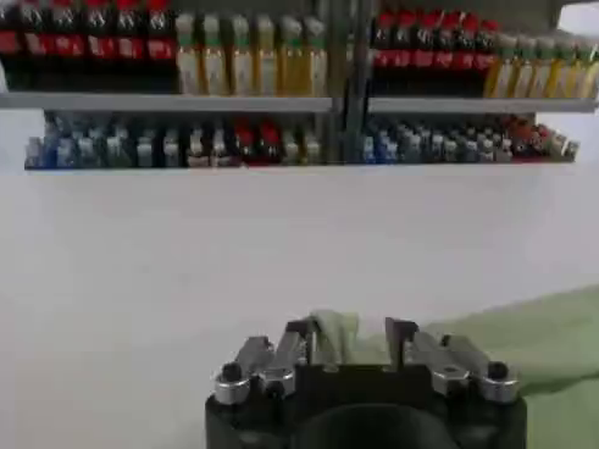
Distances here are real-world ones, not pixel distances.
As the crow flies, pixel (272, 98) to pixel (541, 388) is 108.0 cm.
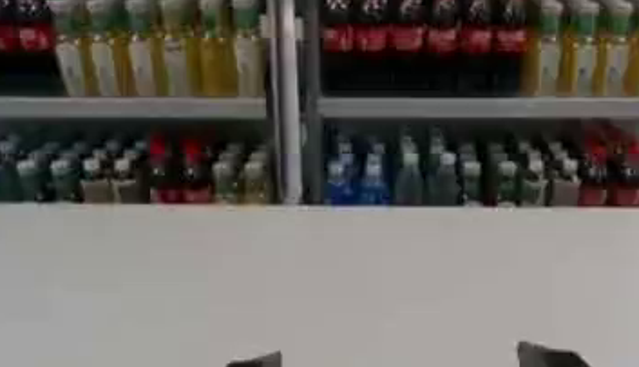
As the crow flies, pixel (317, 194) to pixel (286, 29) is 36.5 cm.
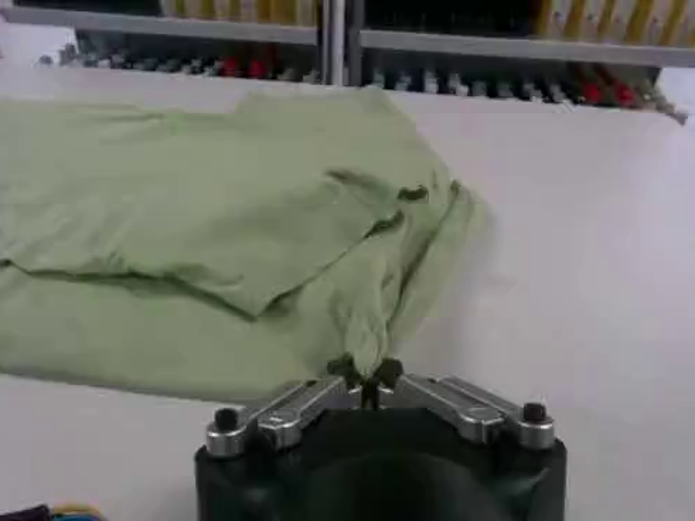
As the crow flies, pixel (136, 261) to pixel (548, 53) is 118.9 cm.
